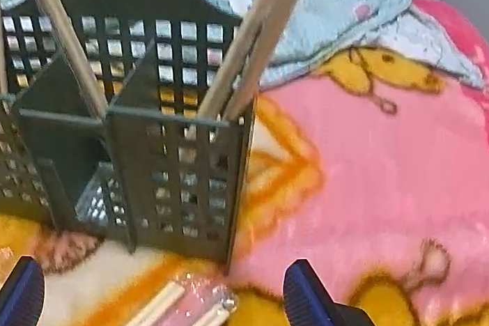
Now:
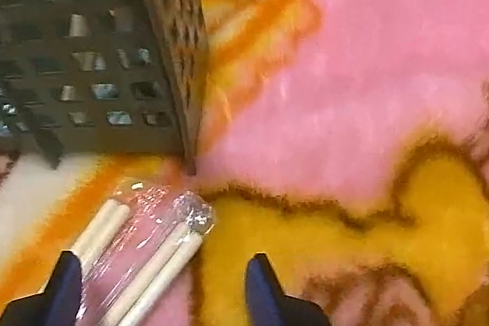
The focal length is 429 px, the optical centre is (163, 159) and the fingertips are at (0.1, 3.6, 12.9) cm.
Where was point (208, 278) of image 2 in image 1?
out of view
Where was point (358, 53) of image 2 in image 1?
[344, 211]
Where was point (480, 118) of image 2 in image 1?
[414, 263]
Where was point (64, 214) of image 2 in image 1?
[137, 285]
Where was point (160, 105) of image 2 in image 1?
[221, 230]
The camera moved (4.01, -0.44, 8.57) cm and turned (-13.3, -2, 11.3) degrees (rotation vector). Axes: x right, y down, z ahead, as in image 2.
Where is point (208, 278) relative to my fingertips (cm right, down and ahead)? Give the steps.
In image 1: out of view, so can't triangulate
Estimated depth ≈ 13.5 cm
Right of the camera ≈ 1.4 cm
Down from the camera ≈ 3.9 cm
Offset = (right, down, depth) − fingertips = (1.4, 3.9, 13.5) − (0.1, 3.6, 12.9) = (1.3, 0.3, 0.6) cm
Is that point where the fingertips would close? maybe
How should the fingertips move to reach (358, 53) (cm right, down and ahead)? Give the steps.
In image 1: (344, 211)
Lens distortion: too large to triangulate
Estimated depth ≈ 16.7 cm
Right of the camera ≈ 8.4 cm
Down from the camera ≈ -4.5 cm
Offset = (right, down, depth) − fingertips = (8.4, -4.5, 16.7) − (0.1, 3.6, 12.9) = (8.3, -8.1, 3.8) cm
Is that point where the fingertips would close? no
